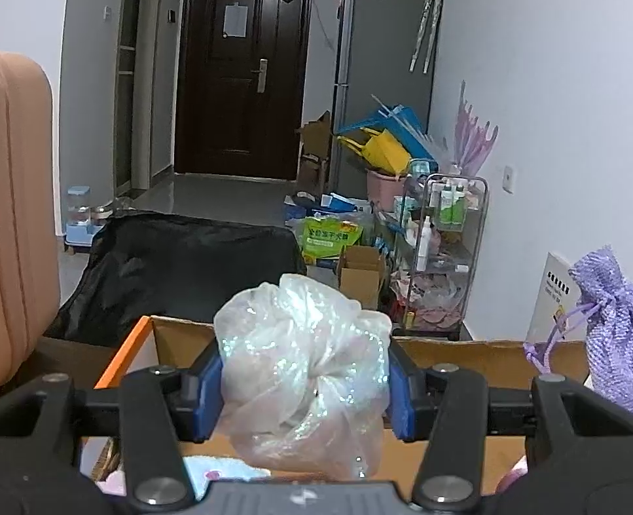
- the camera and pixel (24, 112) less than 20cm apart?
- No
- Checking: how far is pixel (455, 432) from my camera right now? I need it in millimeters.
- Close to 79mm.
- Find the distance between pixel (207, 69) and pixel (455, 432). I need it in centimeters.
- It's about 466.6cm.
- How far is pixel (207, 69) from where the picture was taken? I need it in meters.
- Roughly 4.262m from the viewpoint.
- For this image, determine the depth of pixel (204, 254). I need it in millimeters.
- About 1059mm.
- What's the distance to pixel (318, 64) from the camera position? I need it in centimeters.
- Its depth is about 429.1cm.
